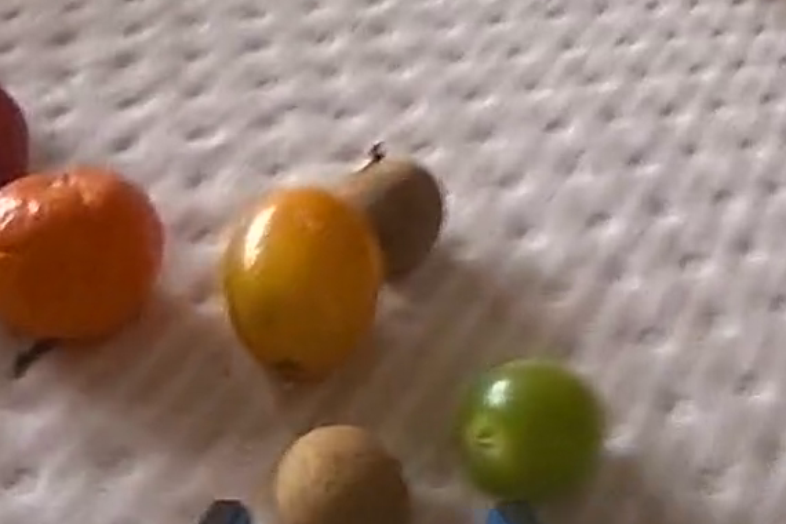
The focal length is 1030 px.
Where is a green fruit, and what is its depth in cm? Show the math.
Pixel: (532, 426)
Edge pixels: (458, 430), (603, 430)
Span in pixels = 603 - 458 = 145 px
True span ~ 2.6 cm
Distance from the camera = focal length * true span / span in pixels = 1030 * 2.6 / 145 = 18.5 cm
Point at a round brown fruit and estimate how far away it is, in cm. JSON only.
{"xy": [341, 488], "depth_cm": 16.9}
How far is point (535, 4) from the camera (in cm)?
33.2
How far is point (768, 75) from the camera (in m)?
0.314
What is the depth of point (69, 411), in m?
0.198
